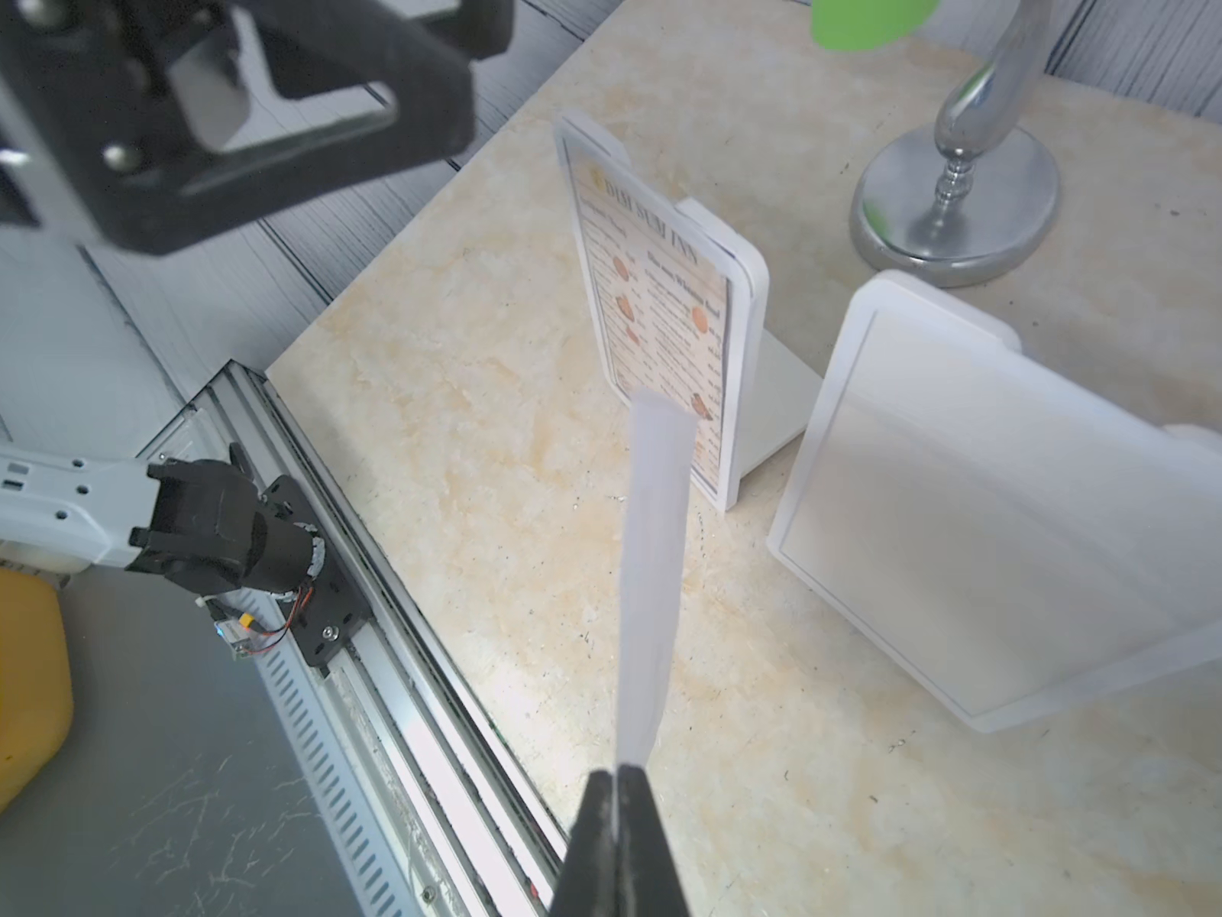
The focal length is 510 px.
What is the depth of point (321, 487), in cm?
53.1
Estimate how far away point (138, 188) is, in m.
0.10
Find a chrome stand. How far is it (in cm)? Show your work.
Pixel: (937, 224)
Opposite edges: (939, 112), (1053, 218)
Size in the image = sqrt((1053 - 939)^2 + (218 - 112)^2) = 156 px
Actual size ≈ 11.6 cm
Depth = focal length * actual size / size in the image = 510 * 11.6 / 156 = 37.9 cm
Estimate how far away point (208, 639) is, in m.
0.51
